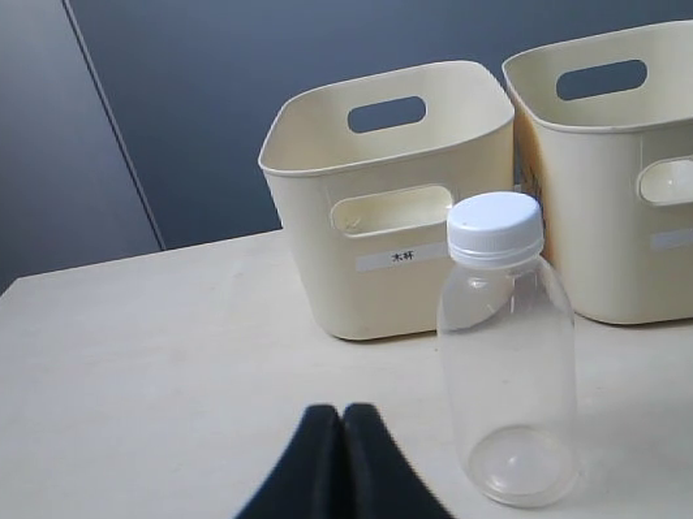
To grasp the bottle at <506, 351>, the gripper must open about 2.5 inches.
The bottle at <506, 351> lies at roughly 11.8 inches from the camera.
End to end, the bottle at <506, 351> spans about 6.6 inches.
